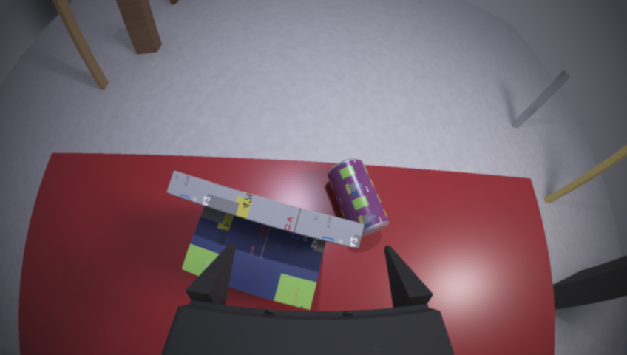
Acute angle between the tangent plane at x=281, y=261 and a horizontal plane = 0 degrees
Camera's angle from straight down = 27 degrees
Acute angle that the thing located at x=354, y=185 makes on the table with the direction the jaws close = 70 degrees
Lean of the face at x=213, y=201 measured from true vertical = 77 degrees
